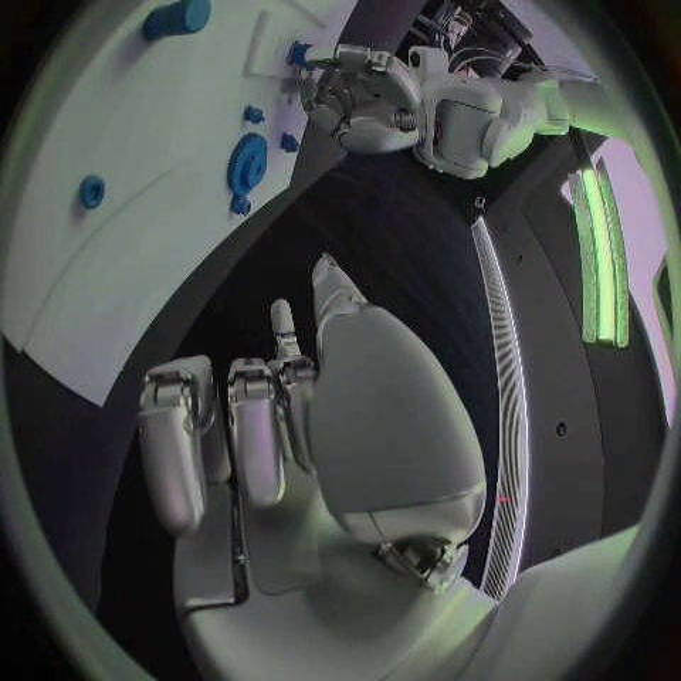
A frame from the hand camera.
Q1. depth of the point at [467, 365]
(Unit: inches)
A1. About 42.3 in

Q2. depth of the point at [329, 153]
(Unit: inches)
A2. About 18.0 in

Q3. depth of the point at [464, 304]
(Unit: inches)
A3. About 50.5 in

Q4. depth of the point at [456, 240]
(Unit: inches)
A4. About 64.6 in

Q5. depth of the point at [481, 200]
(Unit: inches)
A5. About 73.8 in

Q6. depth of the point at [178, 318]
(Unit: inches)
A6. About 8.4 in

